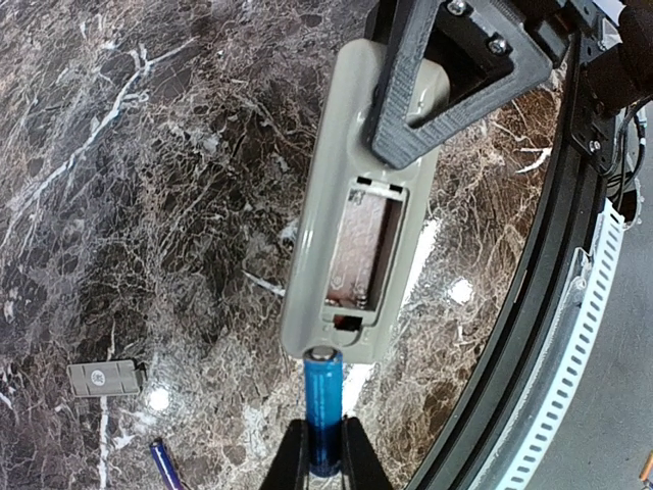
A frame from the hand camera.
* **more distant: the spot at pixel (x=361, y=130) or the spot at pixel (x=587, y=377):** The spot at pixel (x=587, y=377)
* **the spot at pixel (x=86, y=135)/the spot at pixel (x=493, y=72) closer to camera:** The spot at pixel (x=493, y=72)
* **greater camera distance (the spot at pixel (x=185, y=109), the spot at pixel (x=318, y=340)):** The spot at pixel (x=185, y=109)
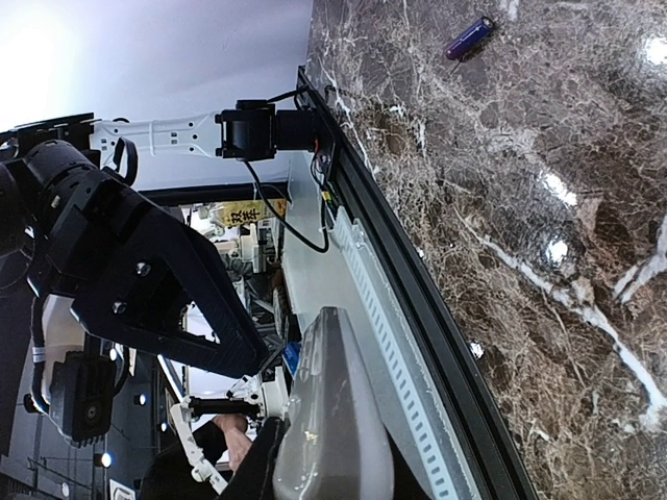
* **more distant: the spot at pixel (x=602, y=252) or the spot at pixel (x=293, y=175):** The spot at pixel (x=293, y=175)
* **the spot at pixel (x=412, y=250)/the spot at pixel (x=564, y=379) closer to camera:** The spot at pixel (x=564, y=379)
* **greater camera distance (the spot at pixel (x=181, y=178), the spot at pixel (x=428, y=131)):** The spot at pixel (x=181, y=178)
